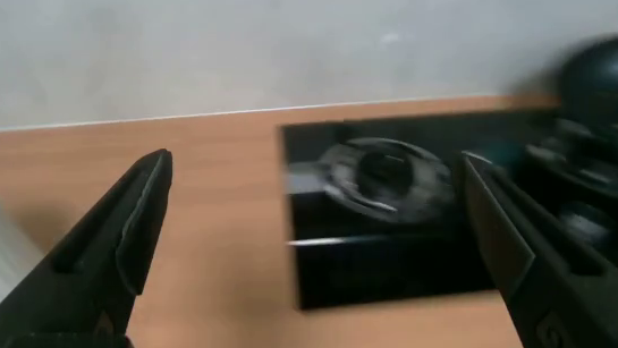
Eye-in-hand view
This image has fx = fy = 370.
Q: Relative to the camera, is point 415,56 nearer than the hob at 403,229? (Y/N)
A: N
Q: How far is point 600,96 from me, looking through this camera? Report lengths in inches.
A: It's 27.1 inches away.
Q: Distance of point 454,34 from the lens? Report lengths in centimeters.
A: Approximately 76.0 centimeters.
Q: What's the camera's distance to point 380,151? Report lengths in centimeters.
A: I'd say 66.4 centimeters.
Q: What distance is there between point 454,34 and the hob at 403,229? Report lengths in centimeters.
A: Close to 44.6 centimeters.
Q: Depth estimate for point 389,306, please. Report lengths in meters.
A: The depth is 0.460 meters.
